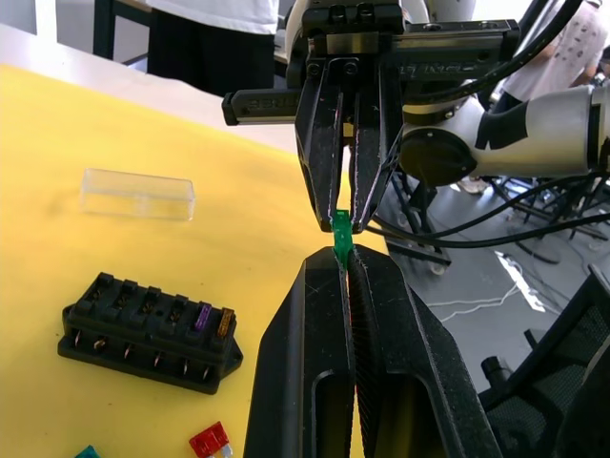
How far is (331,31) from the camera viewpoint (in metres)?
0.141

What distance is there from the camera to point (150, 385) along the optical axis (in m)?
0.213

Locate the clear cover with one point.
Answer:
(137, 195)

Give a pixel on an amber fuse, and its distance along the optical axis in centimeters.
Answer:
(225, 323), 22.0 centimeters

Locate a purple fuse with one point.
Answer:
(202, 316)

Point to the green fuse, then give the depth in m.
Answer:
[340, 239], 0.096 m

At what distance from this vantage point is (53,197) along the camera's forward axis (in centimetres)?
30.8

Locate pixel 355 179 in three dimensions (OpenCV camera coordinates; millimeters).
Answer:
(15, -14, 112)

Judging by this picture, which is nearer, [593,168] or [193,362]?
[193,362]

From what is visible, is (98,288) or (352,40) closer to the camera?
(352,40)

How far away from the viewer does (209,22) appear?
889mm

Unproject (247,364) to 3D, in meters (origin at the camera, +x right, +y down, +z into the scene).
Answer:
(-0.036, 0.089, 0.243)

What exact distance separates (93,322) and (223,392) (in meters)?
0.083

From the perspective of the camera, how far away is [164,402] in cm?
20.8

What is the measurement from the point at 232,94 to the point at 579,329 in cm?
62.1

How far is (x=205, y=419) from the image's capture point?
20.7 cm

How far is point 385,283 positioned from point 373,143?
5.6 cm

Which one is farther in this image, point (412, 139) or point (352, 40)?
point (412, 139)

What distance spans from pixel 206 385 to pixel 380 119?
17.5 centimetres

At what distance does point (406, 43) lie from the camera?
158 millimetres

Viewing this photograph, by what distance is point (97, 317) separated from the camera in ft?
0.675
